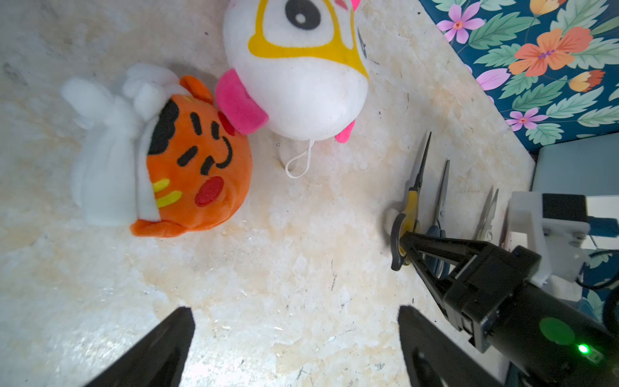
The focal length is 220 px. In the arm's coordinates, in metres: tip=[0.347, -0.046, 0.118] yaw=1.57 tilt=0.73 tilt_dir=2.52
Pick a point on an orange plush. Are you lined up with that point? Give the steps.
Orange plush: at (194, 167)
Spot straight below the gripper: (244, 269)
Offset right in the picture ≈ -0.043 m
Offset up in the picture ≈ 0.068 m
Picture right, in the arm's axes = (cos(yaw), sin(yaw)) = (cos(1.57), sin(1.57)) = (0.001, 1.000)
Picture up, in the arm's axes = (-sin(yaw), cos(yaw)) = (-1.000, 0.001)
Move = offset right × picture right + offset up × picture up = -0.043 × (0.001, 1.000) + 0.068 × (-1.000, 0.001) = (-0.068, -0.043) m
Target = tip + move = (0.347, -0.046) + (-0.068, -0.043) = (0.279, -0.089) m
Length of the move = √((-0.068)² + (-0.043)²) = 0.080 m
Lined up (within 0.02 m)? 0.080 ≥ 0.02, so no
